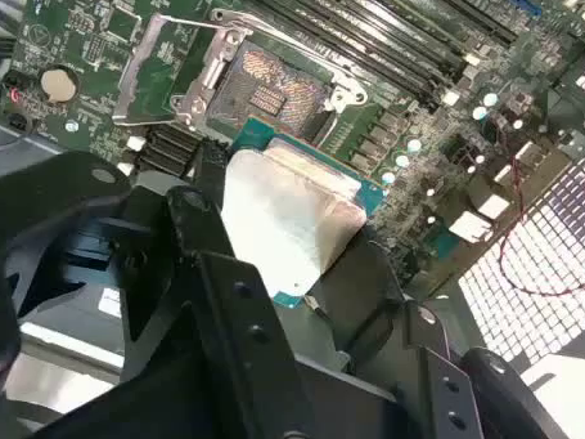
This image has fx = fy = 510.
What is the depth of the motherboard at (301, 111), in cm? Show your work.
Actual size ≈ 33.6 cm
Opposite edges: (0, 111), (549, 111)
Size in the image = 549 - 0 = 549 px
Distance = focal length × actual size / size in the image = 510 × 33.6 / 549 = 31.2 cm
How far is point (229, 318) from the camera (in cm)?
7.7
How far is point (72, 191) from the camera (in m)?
0.093
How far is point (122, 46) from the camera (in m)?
0.291
